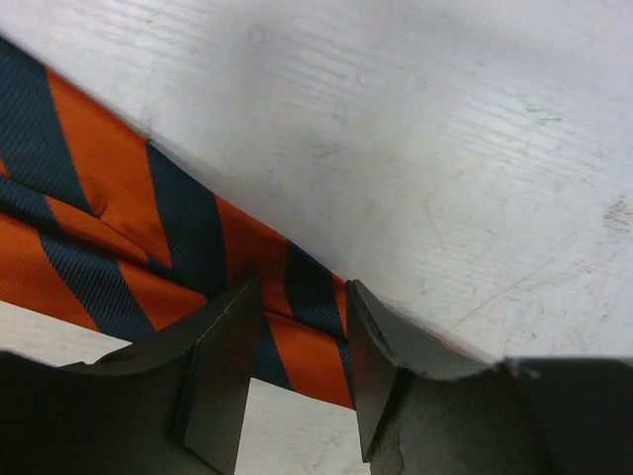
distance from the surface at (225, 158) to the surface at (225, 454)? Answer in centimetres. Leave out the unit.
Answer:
8.9
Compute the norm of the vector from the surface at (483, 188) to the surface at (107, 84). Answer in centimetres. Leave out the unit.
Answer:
13.7
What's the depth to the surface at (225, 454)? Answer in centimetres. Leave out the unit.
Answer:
10.0
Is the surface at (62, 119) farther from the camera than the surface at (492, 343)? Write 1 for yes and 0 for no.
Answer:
0
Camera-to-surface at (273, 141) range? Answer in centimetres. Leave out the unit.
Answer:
13.2
